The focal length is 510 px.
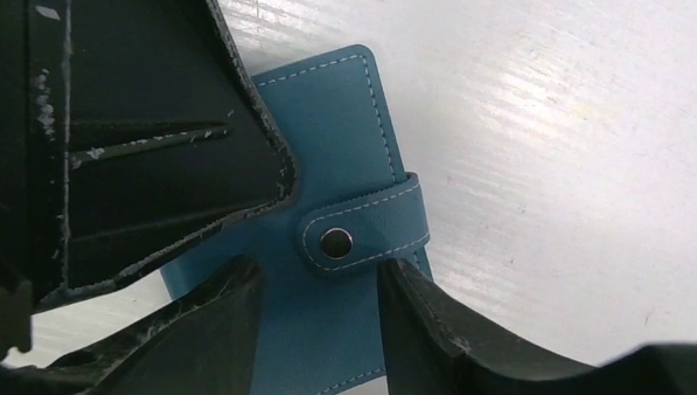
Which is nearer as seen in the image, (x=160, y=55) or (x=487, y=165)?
(x=160, y=55)

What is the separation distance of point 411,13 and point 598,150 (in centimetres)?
8.3

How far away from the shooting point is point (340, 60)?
0.144 m

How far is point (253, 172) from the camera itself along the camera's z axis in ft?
0.408

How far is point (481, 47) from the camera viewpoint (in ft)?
0.530

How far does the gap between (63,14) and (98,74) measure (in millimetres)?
24

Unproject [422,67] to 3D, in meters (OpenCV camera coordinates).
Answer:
(0.023, -0.041, 0.159)

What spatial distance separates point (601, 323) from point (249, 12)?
6.75 inches

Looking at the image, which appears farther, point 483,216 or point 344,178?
point 483,216

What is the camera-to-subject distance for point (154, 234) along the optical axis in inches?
3.92

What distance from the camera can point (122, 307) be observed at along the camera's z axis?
158 mm

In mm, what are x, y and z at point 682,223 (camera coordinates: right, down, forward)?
(126, 10, 194)

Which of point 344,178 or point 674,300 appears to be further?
point 674,300

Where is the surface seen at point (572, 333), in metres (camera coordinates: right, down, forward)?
(0.086, 0.053, 0.196)

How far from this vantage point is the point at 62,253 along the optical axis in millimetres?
70

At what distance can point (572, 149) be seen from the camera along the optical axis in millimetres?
177

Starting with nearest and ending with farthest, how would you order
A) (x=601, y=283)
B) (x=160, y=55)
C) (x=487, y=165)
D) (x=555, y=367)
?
1. (x=555, y=367)
2. (x=160, y=55)
3. (x=487, y=165)
4. (x=601, y=283)

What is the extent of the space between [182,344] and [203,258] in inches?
2.55

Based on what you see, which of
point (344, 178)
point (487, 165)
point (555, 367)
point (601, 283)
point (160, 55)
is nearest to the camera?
point (555, 367)

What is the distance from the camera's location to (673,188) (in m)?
0.189

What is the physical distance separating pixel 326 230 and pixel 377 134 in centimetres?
3.2

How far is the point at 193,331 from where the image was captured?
0.280 ft

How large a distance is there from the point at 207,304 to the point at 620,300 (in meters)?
0.167
